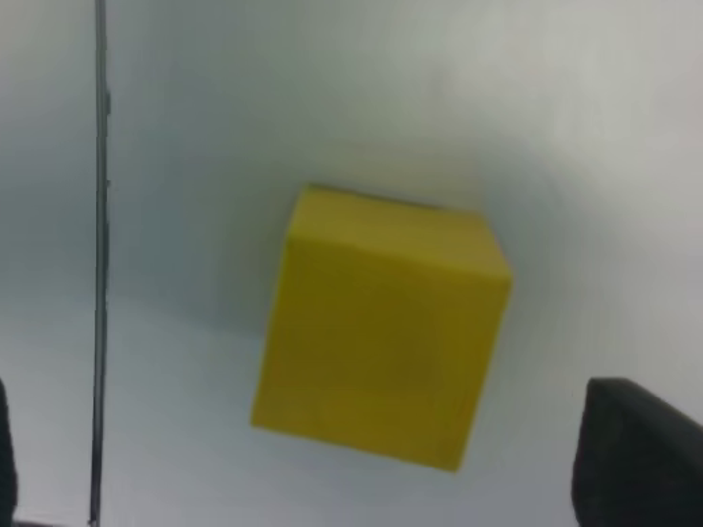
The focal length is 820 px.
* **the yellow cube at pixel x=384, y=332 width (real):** 0.04 m
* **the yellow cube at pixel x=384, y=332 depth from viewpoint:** 0.15 m
